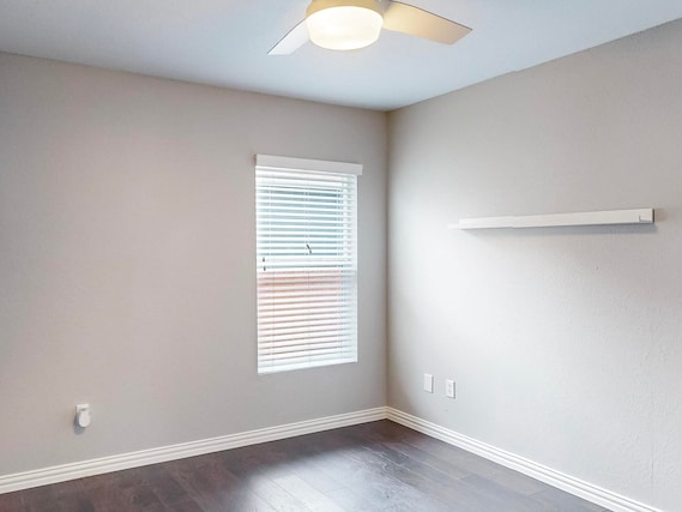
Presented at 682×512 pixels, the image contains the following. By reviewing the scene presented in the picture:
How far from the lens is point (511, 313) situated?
3.33m

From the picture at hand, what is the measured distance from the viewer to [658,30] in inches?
102

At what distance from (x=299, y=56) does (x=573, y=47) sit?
148cm

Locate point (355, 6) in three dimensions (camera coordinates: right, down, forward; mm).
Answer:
(49, -835, 1837)

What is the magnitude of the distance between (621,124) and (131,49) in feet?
8.50

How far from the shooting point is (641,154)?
8.74 ft

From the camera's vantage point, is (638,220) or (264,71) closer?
(638,220)

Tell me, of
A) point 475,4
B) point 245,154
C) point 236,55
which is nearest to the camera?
point 475,4

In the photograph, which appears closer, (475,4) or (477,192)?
(475,4)

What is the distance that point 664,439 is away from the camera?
257 centimetres

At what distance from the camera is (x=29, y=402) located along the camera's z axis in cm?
310

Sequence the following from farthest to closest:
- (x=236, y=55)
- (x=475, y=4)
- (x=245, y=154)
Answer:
(x=245, y=154), (x=236, y=55), (x=475, y=4)

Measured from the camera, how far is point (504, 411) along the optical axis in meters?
3.39

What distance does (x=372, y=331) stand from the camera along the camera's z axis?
170 inches

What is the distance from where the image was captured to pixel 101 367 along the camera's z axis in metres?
3.29

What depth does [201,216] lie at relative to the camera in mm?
3600

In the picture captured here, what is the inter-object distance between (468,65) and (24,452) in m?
3.34

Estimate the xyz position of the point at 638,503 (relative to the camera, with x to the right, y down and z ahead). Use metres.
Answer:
(1.46, 1.22, 2.67)

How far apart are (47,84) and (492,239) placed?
9.12ft

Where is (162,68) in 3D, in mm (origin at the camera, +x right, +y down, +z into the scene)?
(-1063, -1114, 3291)

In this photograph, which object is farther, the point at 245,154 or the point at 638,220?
the point at 245,154

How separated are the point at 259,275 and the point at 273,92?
1.27 m

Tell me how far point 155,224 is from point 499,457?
2.59 meters
